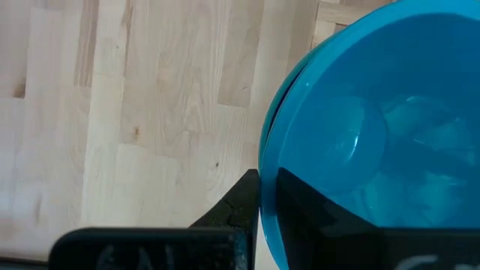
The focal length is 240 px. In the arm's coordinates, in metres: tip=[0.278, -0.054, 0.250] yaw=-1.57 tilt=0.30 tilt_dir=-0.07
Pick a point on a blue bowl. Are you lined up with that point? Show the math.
Blue bowl: pixel (370, 130)
Going straight down, the gripper lands at: (244, 138)
Gap right in the image ≈ 0.075 m
Gap up in the image ≈ 0.020 m
Image right, in the arm's axes = (cos(yaw), sin(yaw)) = (cos(-1.57), sin(-1.57)) = (0.001, -1.000)
Image up, in the arm's axes = (-sin(yaw), cos(yaw)) = (1.000, 0.001)
Move = gap right · image right + gap up · image up = 0.075 · (0.001, -1.000) + 0.020 · (1.000, 0.001) = (0.020, -0.075) m
Goal = tip + move = (0.278, -0.054) + (0.020, -0.075) = (0.298, -0.129) m
Distance to move = √(0.020² + (-0.075)²) = 0.078 m
Lined up (within 0.02 m)? 0.078 ≥ 0.02, so no
